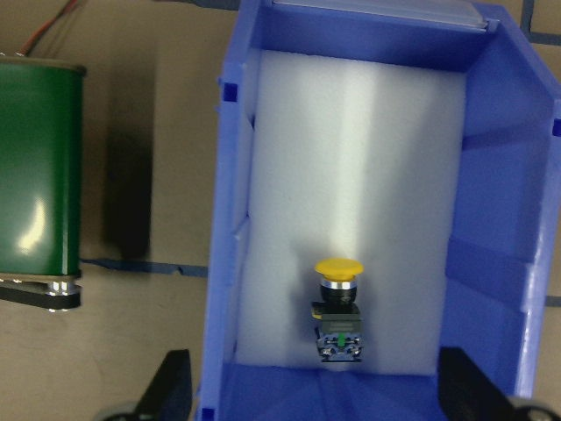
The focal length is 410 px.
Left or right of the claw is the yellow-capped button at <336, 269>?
right
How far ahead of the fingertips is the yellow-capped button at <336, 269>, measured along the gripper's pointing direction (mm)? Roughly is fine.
roughly 153 millimeters
